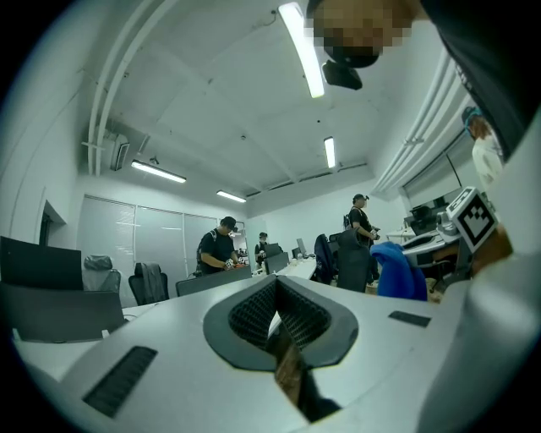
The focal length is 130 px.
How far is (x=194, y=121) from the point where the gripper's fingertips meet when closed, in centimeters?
281.4

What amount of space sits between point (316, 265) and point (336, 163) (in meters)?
3.385

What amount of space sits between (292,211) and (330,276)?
120.01 inches

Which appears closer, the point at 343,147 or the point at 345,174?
the point at 343,147

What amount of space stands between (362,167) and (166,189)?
228.36 inches

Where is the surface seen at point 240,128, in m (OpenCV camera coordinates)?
(-0.645, -1.714, 2.222)

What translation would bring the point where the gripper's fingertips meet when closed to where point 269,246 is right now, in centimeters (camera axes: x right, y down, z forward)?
(-7.1, 49.2, 204.3)

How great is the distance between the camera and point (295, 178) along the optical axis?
424.2 cm

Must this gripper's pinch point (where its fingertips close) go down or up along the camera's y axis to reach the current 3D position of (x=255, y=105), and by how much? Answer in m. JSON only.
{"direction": "up", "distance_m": 1.911}

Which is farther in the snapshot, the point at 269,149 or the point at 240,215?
the point at 240,215

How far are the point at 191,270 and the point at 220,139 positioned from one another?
3.106 metres

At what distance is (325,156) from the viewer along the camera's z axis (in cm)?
341.7

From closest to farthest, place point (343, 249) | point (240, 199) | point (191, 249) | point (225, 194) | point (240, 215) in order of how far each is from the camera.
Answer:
point (343, 249) < point (191, 249) < point (225, 194) < point (240, 199) < point (240, 215)

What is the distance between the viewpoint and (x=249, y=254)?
4.678 m

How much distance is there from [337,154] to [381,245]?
4022 millimetres

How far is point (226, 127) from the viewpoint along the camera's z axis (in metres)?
2.110

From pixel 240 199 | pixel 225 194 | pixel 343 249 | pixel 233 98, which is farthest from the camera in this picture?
pixel 240 199

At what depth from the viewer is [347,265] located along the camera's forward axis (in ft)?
3.160

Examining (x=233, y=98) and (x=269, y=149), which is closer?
(x=233, y=98)

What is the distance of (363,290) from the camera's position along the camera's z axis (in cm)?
72.9

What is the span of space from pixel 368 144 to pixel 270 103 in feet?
9.753

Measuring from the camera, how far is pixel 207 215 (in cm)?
350.6

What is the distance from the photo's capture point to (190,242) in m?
2.855

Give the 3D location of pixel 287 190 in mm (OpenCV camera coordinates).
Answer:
(560, -908, 4706)

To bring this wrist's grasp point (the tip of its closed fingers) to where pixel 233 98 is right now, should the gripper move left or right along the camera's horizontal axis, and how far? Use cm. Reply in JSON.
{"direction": "left", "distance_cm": 63.2}

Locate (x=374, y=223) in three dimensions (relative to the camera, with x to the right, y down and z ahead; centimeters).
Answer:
(306.3, 26.6, 323.7)

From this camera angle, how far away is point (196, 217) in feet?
10.387
